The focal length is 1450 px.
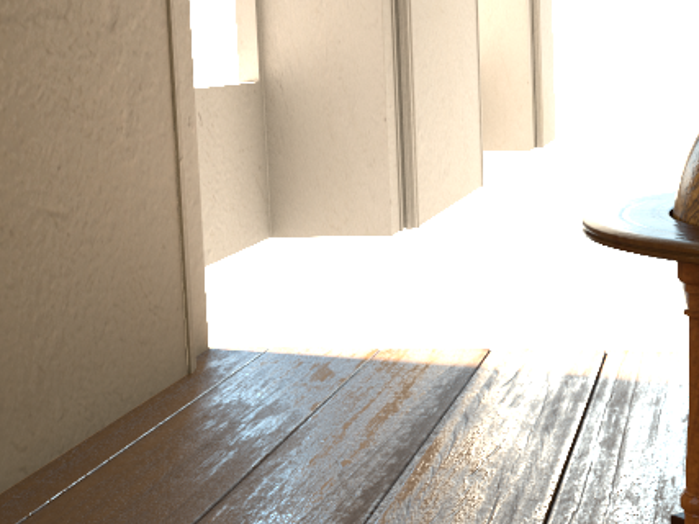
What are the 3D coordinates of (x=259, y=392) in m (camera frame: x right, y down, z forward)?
(-0.36, 0.52, 5.82)

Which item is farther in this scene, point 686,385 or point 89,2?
point 686,385

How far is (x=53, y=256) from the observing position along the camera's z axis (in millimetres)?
4972

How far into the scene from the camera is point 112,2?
5.45m

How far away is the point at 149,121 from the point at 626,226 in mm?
3333

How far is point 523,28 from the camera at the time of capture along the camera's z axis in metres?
17.7

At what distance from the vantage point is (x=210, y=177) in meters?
9.39

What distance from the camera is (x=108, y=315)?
17.8 feet

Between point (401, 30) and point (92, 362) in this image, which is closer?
point (92, 362)

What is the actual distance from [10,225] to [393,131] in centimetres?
603

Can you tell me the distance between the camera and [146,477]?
4.72m

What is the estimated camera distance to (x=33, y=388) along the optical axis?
190 inches

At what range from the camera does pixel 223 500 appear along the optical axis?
4441mm

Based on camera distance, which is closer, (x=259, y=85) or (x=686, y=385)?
(x=686, y=385)

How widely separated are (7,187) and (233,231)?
5.17 m

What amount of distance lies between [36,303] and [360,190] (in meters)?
5.69

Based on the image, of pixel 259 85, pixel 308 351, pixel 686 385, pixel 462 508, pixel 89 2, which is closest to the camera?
pixel 462 508

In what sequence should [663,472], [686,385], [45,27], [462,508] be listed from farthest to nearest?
1. [686,385]
2. [45,27]
3. [663,472]
4. [462,508]

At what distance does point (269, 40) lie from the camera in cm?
1040

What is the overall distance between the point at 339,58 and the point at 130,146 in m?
4.85

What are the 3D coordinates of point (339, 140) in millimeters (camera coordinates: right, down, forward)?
(-70, -876, 10385)

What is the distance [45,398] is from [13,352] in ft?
0.90

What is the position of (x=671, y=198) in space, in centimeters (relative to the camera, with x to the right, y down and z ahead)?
(72, -14, 323)
